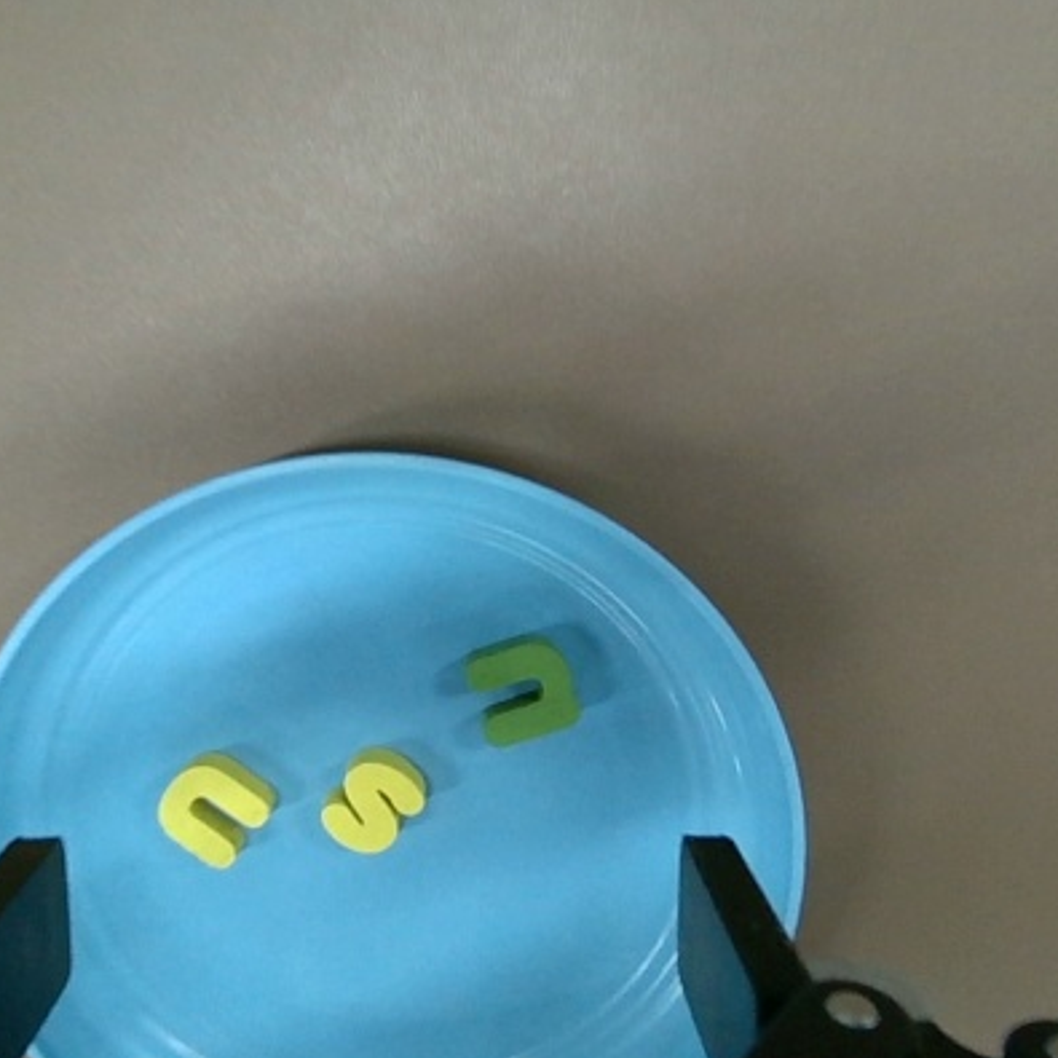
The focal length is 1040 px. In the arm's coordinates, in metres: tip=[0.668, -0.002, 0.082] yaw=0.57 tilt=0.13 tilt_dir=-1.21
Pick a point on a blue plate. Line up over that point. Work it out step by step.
Blue plate: pixel (287, 617)
Where the gripper would land: (407, 653)
Gap right in the image ≈ -0.028 m
Gap up in the image ≈ 0.010 m
Image right, in the arm's axes = (cos(yaw), sin(yaw)) = (cos(0.57), sin(0.57)) = (0.842, 0.540)
Image up, in the arm's axes = (-sin(yaw), cos(yaw)) = (-0.540, 0.842)
Move = gap right × image right + gap up × image up = -0.028 × (0.842, 0.540) + 0.010 × (-0.540, 0.842) = (-0.029, -0.007) m
New position = tip + move = (0.668, -0.002) + (-0.029, -0.007) = (0.639, -0.009) m
Distance to move = √((-0.029)² + (-0.007)²) = 0.030 m
Lined up to begin with (within 0.02 m)? 0.030 ≥ 0.02, so no
